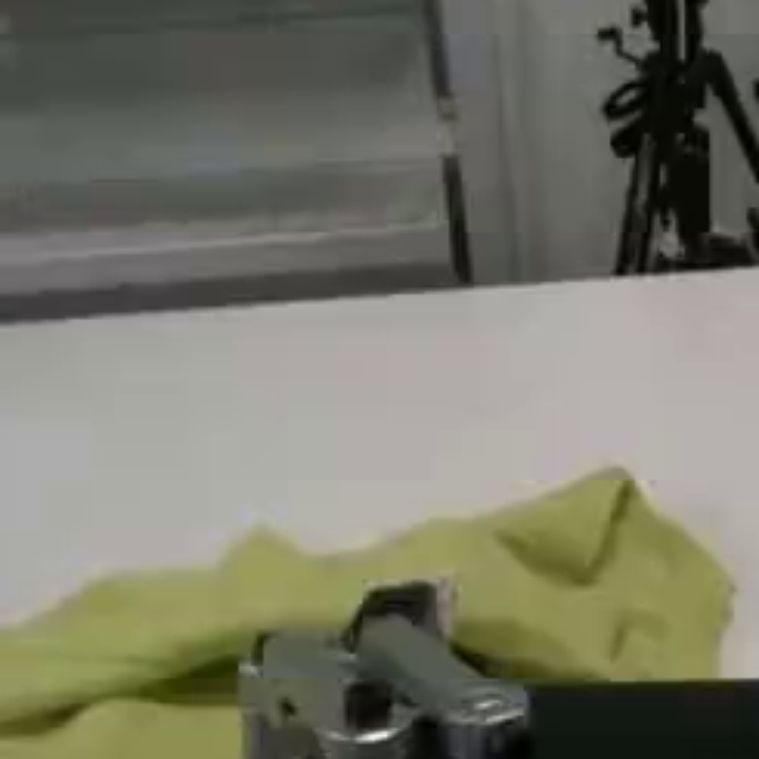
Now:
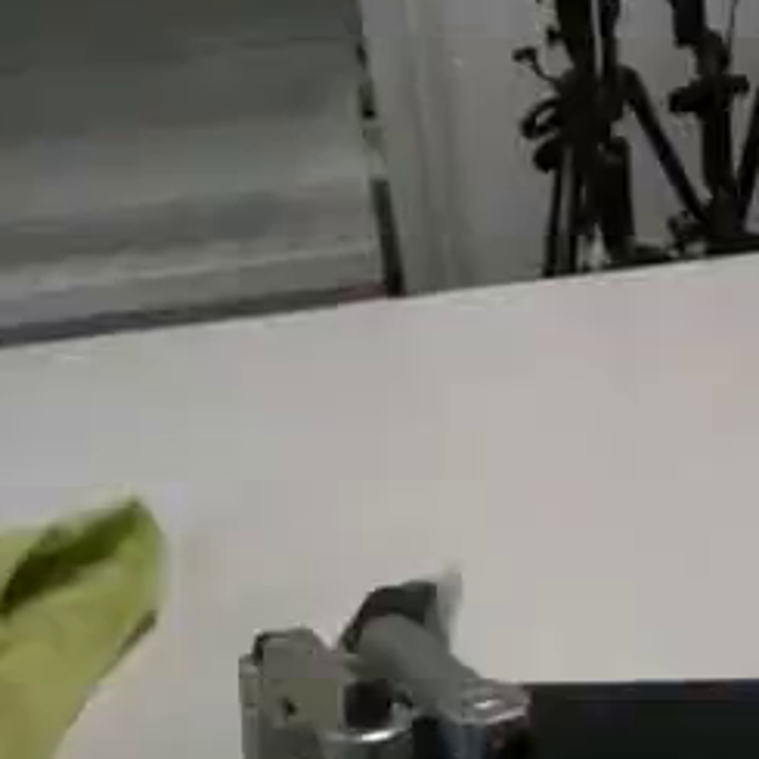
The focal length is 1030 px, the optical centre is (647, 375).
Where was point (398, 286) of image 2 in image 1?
[464, 266]
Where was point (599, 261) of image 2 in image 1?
[672, 249]
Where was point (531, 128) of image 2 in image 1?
[611, 110]
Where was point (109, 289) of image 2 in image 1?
[185, 254]
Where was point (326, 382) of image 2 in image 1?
[368, 372]
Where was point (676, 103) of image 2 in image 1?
out of view
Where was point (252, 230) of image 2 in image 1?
[329, 201]
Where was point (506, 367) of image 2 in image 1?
[551, 367]
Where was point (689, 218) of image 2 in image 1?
out of view
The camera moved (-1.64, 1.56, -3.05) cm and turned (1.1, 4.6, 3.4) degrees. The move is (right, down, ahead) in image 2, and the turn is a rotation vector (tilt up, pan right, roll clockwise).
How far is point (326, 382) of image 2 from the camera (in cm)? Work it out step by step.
In image 1: (368, 372)
Lens distortion: small
Corrected for the turn = (368, 372) rotated by (-1.1, -4.6, -3.4) degrees = (278, 411)
Shift in x = 278 - 326 = -48 px
Pixels from centre = 278 - 647 = -369 px
Depth = (focal length * move right - pixels from centre * move ahead) / shift = (1030 * (-1.64) - (-369) * (-3.05)) / (-48) = (-1689.2 - 1125.45) / (-48) = -2814.65 / (-48) = 58.6 cm
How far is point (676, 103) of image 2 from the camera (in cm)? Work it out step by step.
In image 1: out of view, so can't triangulate
Depth by eye ~ 123.3 cm
